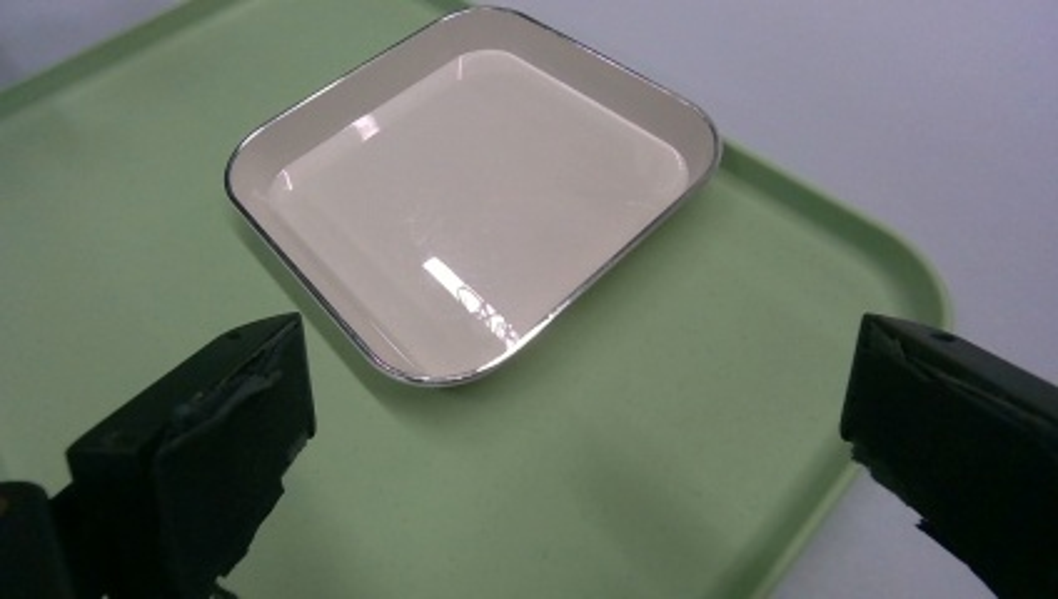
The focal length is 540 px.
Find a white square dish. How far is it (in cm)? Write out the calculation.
Pixel: (460, 180)
Edge pixels: (319, 299), (600, 55)
Span in the image = √((600 - 319)² + (299 - 55)²) = 372 px
Actual span ≈ 15.1 cm
Distance = focal length · actual span / span in the image = 540 · 15.1 / 372 = 21.9 cm
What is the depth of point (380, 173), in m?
0.23
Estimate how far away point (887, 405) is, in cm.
7.9
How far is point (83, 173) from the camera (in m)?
0.25
